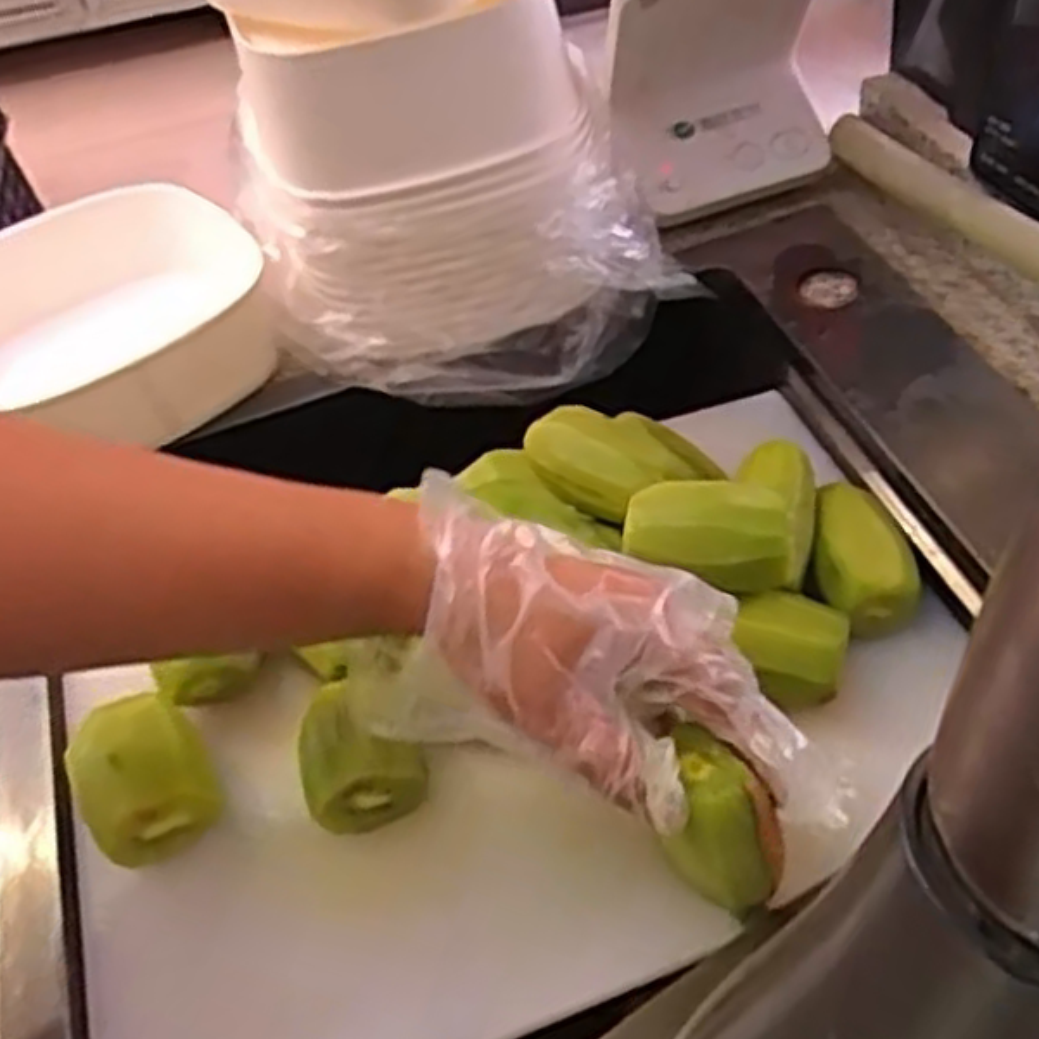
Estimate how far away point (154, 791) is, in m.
0.410
